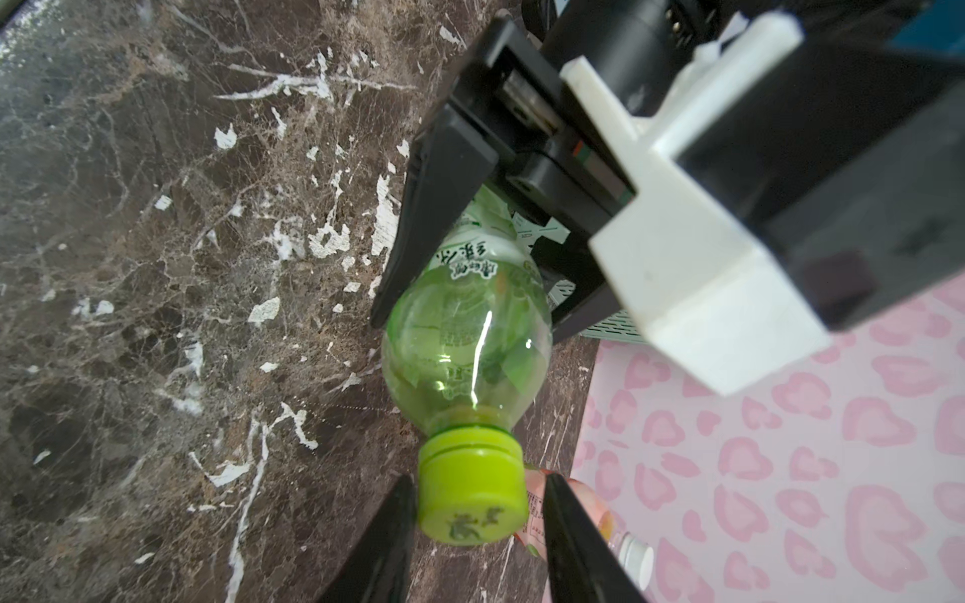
Reading the photo as a north-up map, which of the yellow-green cap at (474, 509) or the bottle at (467, 340) would you reach first when walking in from its northern edge?
the bottle

Drawing a vertical line through the white cap at (635, 556), how many of the yellow-green cap at (474, 509) and the white cap at (635, 556) lie strictly to its right in the picture: one or none?
none

Sweeping your eyes across the image from right to left, which do you reach first, the white cap at (635, 556) or the yellow-green cap at (474, 509)?
the white cap

With two side-by-side cameras at this spot, which would have the bigger pixel offset between views: the bottle at (467, 340) or the white cap at (635, 556)?
the bottle

